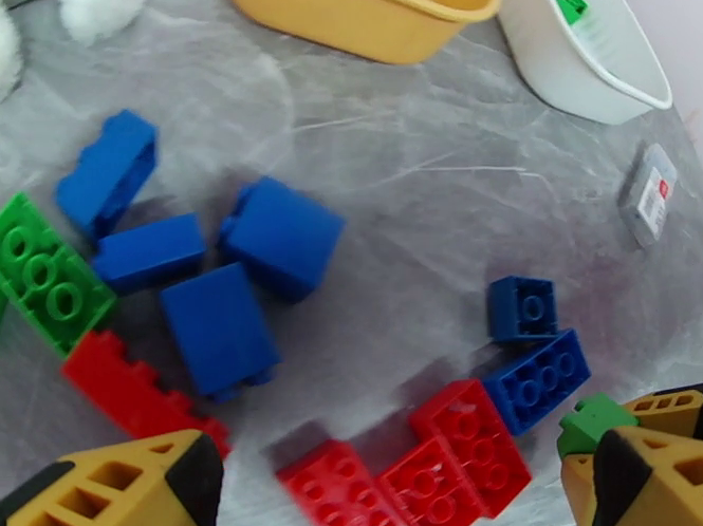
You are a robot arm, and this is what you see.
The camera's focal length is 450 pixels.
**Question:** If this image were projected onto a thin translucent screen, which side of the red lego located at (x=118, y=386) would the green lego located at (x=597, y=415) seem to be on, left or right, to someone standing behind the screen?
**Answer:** left

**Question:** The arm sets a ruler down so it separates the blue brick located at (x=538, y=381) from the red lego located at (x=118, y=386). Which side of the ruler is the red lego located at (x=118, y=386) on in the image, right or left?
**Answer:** left

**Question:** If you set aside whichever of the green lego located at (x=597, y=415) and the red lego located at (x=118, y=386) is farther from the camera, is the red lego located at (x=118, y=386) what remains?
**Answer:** yes

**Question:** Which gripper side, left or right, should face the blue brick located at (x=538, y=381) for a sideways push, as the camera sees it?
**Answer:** right

